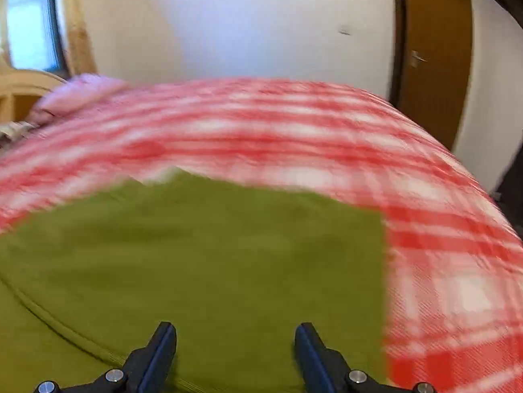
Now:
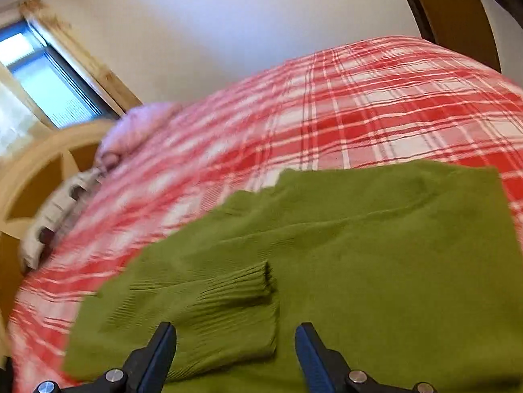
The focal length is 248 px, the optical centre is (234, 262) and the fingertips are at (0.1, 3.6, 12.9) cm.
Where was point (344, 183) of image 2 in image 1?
[226, 195]
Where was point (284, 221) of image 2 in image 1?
[158, 216]
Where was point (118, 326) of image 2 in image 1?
out of view
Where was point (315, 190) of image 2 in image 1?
[197, 195]
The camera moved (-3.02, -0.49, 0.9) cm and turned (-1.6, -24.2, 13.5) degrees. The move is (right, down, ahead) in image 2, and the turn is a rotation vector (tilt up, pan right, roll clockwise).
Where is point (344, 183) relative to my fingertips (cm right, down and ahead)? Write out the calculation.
In image 1: (226, 195)
Lens distortion: too large to triangulate
Estimated depth ~ 20.8 cm
Right of the camera ~ 10.4 cm
Down from the camera ~ -7.4 cm
Offset = (right, down, depth) - fingertips = (10.4, -7.4, 20.8) - (0.1, 3.6, 12.9) = (10.3, -11.0, 7.9) cm
Would the fingertips close on that exact spot? no
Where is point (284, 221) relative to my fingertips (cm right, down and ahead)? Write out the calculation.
In image 1: (158, 216)
Lens distortion: too large to triangulate
Estimated depth ~ 22.3 cm
Right of the camera ~ 4.7 cm
Down from the camera ~ -3.8 cm
Offset = (right, down, depth) - fingertips = (4.7, -3.8, 22.3) - (0.1, 3.6, 12.9) = (4.6, -7.4, 9.4) cm
Would the fingertips close on that exact spot? no
